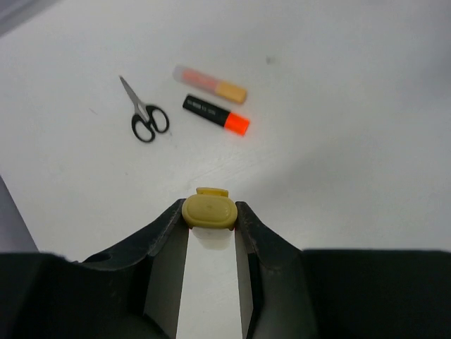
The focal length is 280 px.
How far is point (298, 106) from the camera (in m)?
0.422
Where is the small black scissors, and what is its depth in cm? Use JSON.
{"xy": [143, 116], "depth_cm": 43.9}
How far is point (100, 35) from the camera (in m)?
0.446
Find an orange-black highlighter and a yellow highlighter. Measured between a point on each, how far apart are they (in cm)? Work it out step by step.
Orange-black highlighter: pixel (227, 119), depth ≈ 41.6 cm
Yellow highlighter: pixel (223, 88), depth ≈ 41.7 cm
Offset in the image plane ≈ 4.8 cm
Depth offset = 41.7 − 41.6 = 0.1 cm
Total distance = √(offset in the image plane² + depth offset²) = √(4.8² + 0.1²) = 4.8 cm
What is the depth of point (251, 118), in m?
0.427
